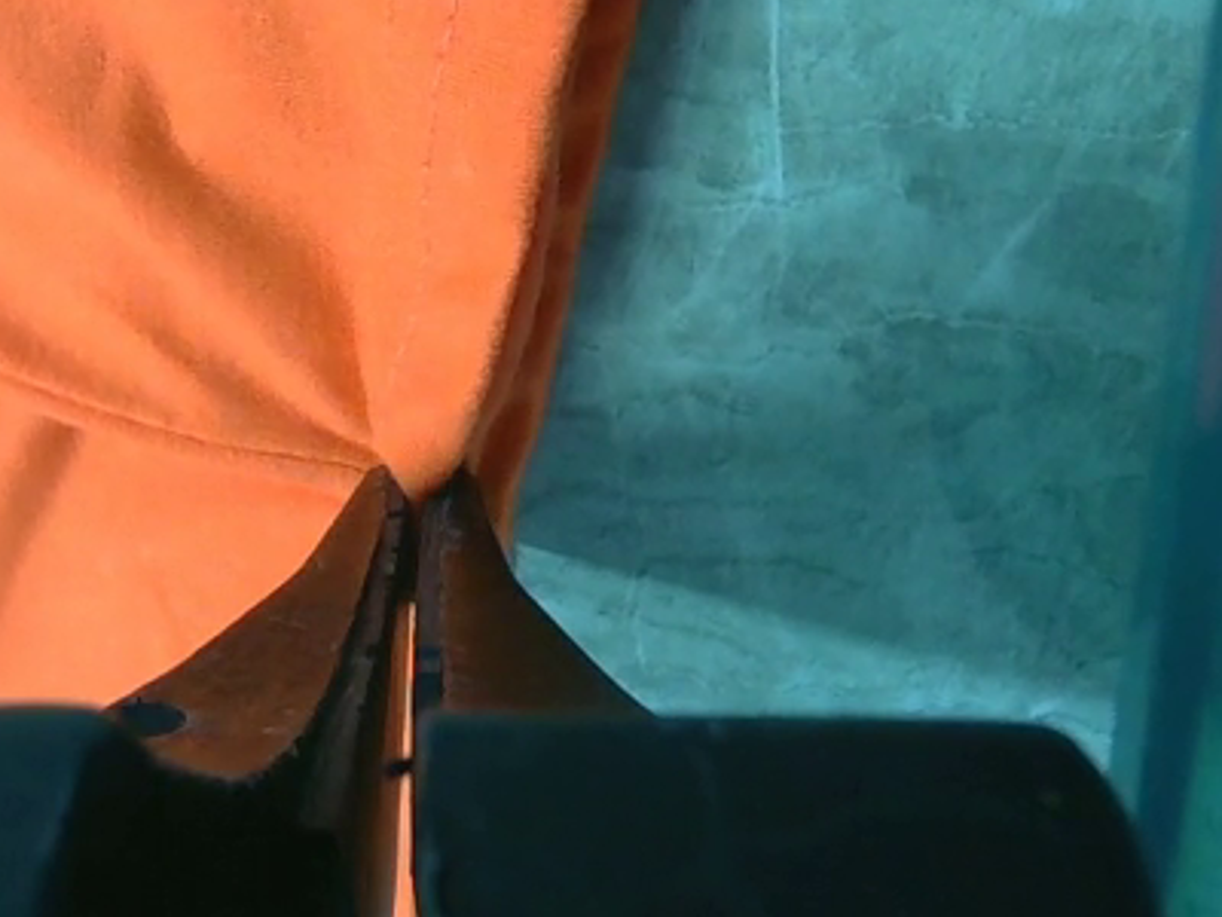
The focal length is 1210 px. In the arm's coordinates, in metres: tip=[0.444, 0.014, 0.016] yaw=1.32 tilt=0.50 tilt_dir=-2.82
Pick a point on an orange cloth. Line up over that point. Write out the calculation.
Orange cloth: pixel (44, 65)
Going straight down, the gripper lands at: (431, 480)
Gap right in the image ≈ -0.047 m
Gap up in the image ≈ 0.050 m
Image right, in the arm's axes = (cos(yaw), sin(yaw)) = (cos(1.32), sin(1.32)) = (0.248, 0.969)
Image up, in the arm's axes = (-sin(yaw), cos(yaw)) = (-0.969, 0.248)
Move = gap right * image right + gap up * image up = -0.047 * (0.248, 0.969) + 0.050 * (-0.969, 0.248) = (-0.060, -0.033) m
Goal = tip + move = (0.444, 0.014) + (-0.060, -0.033) = (0.384, -0.019) m
Distance to move = sqrt((-0.060)^2 + (-0.033)^2) = 0.068 m
Lined up before moving (within 0.02 m)? 0.068 >= 0.02, so no
